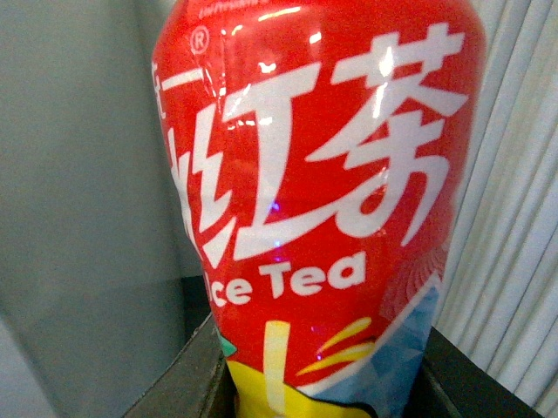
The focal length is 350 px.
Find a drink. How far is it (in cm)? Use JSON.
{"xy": [313, 175], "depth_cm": 5.9}
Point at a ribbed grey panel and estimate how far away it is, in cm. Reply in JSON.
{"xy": [515, 217], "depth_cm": 45.0}
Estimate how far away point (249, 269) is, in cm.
6.3
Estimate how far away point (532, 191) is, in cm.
42.3
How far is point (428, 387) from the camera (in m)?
0.068
